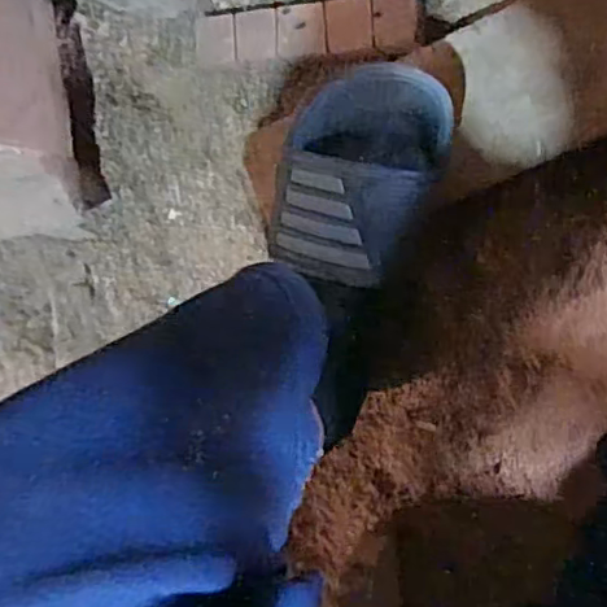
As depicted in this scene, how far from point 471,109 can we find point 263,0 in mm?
202

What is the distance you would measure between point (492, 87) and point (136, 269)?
13.77 inches

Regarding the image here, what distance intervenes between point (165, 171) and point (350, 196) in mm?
237

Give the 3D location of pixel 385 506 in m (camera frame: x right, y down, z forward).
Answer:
(0.071, 0.164, 0.619)

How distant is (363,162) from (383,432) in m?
0.24

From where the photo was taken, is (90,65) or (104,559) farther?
(90,65)

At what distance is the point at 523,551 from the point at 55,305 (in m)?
0.46

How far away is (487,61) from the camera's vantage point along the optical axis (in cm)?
50.4

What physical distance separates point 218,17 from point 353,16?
11.8cm

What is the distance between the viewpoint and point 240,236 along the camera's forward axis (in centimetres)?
65.1

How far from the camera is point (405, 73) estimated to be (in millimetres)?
456

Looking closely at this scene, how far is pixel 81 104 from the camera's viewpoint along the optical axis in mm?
667

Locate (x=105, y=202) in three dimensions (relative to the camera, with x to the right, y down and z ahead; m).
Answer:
(-0.163, -0.089, 0.674)

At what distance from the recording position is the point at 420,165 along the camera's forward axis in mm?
479

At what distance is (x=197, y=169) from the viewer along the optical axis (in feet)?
2.14

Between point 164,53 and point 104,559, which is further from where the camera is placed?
point 164,53

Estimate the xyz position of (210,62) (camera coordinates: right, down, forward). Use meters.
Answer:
(-0.073, -0.202, 0.628)

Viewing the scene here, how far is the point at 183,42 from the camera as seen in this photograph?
25.47 inches

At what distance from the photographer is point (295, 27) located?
0.58 meters

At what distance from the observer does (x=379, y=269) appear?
0.50m
